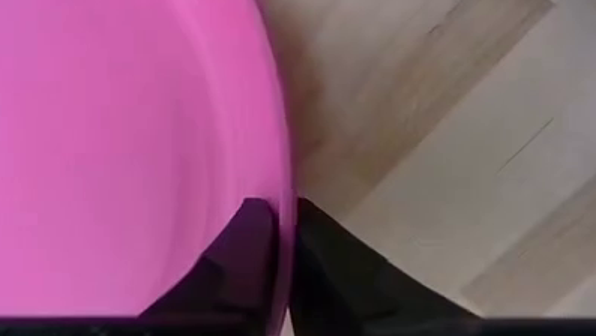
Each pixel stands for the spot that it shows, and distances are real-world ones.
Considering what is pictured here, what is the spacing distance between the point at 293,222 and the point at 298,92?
0.03 meters

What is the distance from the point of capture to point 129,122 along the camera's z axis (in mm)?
119

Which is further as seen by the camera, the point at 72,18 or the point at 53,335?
the point at 72,18

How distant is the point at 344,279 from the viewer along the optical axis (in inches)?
2.80

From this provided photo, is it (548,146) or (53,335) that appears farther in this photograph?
(548,146)

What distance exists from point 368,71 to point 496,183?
0.03 metres

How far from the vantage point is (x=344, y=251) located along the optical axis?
0.264ft

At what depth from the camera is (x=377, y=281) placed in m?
0.07

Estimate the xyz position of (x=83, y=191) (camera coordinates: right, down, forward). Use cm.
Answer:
(-5.8, 0.6, 12.5)

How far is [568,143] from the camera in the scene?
10.0cm

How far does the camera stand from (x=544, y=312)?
10.8 centimetres

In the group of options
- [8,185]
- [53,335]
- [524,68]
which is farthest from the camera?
[8,185]

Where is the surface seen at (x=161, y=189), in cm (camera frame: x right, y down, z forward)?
(-3.5, 0.6, 12.1)

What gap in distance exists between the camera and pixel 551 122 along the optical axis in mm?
100

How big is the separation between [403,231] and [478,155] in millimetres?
22

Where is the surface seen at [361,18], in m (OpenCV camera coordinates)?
(0.013, -0.031, 0.103)

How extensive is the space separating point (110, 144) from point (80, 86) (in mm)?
17

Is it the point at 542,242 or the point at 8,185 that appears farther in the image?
the point at 8,185

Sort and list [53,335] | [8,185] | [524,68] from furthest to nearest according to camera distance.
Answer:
[8,185], [524,68], [53,335]

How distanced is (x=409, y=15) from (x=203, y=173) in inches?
2.29

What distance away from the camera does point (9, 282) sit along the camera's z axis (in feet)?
0.44

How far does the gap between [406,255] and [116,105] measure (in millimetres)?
78

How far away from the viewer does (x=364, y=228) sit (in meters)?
0.11
